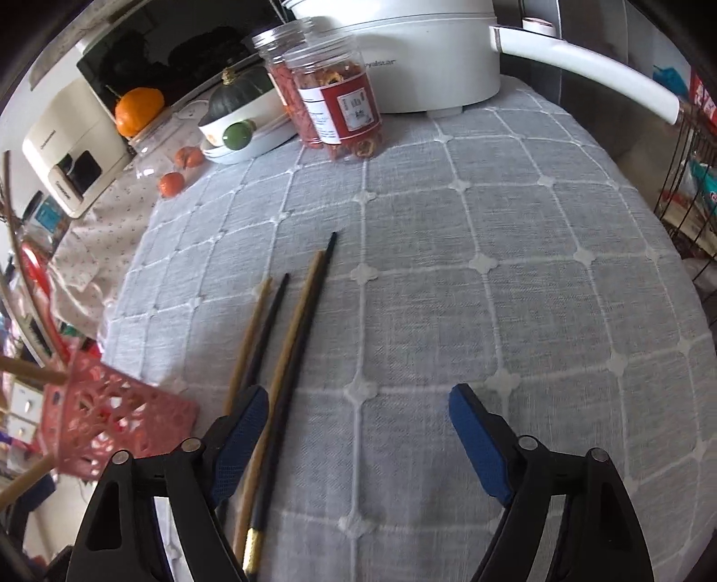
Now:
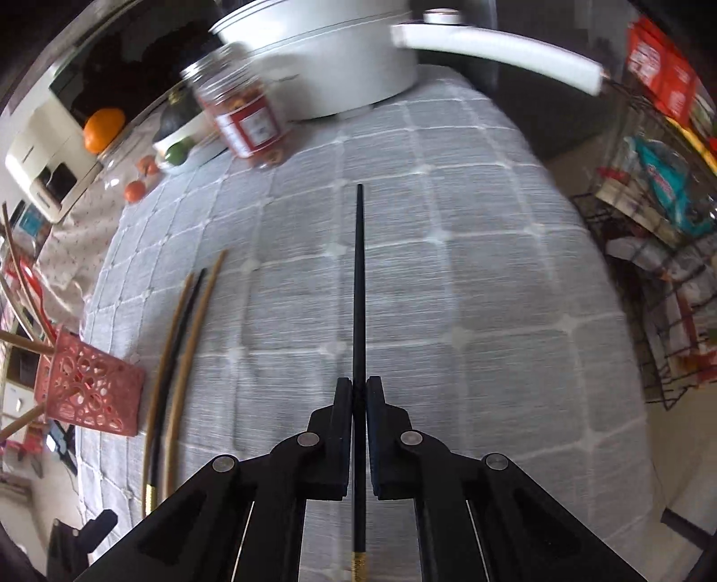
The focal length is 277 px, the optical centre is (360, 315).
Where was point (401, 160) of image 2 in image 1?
[519, 169]
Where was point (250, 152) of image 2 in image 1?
[339, 139]
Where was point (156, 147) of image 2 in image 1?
[202, 132]
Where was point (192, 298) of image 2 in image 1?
[271, 311]
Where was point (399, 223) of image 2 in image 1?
[541, 237]
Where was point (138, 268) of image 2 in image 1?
[181, 270]
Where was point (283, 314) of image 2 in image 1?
[426, 339]
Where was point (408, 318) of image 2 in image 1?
[573, 344]
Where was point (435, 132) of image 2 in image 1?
[540, 143]
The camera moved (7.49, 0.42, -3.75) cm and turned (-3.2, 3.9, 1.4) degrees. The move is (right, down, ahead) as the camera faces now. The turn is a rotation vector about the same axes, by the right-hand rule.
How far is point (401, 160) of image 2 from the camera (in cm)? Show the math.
In image 1: (519, 169)
Lens distortion: too large to triangulate
Depth ~ 20.6 cm
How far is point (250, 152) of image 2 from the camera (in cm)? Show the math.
In image 1: (339, 139)
Lens distortion: too large to triangulate
Depth ~ 22.4 cm
